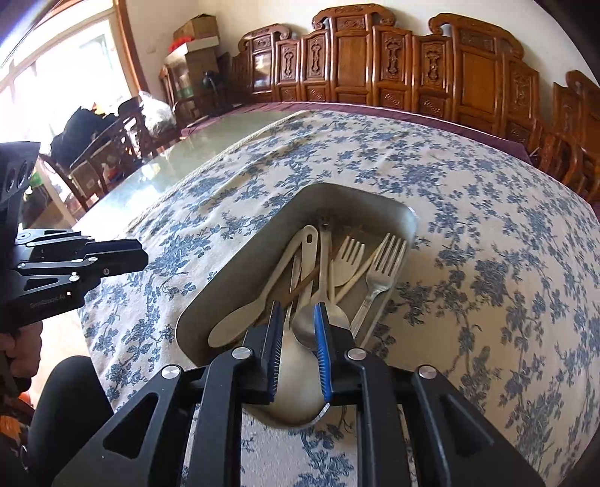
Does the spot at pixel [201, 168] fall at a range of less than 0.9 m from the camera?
Yes
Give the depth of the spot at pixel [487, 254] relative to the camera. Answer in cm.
Approximately 20.4 cm
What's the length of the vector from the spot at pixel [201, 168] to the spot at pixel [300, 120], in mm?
Approximately 313 mm
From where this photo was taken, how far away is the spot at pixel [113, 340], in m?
Approximately 0.200 m
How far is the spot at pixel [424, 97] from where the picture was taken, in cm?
Approximately 84.3 cm
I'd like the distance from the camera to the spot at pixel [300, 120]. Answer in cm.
Approximately 57.8 cm
